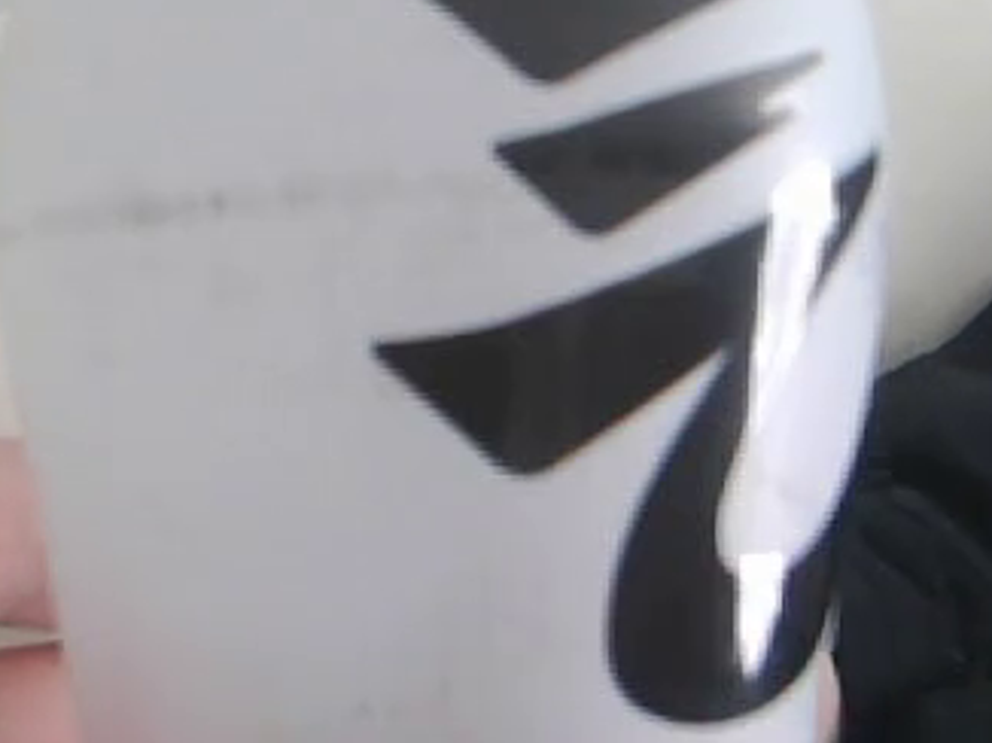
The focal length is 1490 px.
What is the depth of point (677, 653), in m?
0.089
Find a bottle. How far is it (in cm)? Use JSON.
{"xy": [436, 165], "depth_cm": 8.4}
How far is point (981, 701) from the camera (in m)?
0.281
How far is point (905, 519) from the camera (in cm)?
30.6
